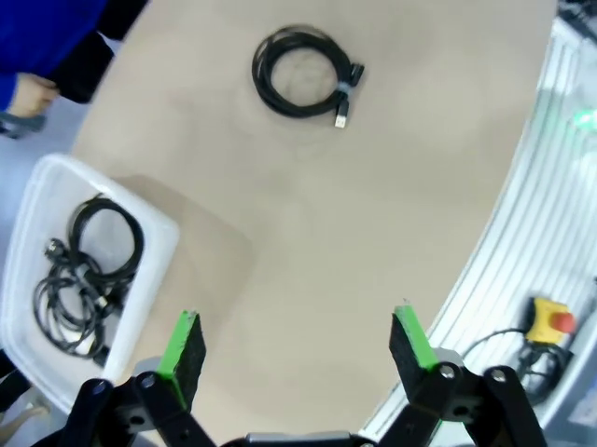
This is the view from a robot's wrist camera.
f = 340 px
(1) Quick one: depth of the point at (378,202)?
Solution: Approx. 16 in
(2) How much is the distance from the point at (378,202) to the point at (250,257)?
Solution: Approx. 7 in
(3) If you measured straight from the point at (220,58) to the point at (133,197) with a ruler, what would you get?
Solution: Approx. 9 in
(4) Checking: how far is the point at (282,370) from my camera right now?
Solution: Approx. 17 in
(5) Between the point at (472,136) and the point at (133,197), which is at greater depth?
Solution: The point at (472,136)
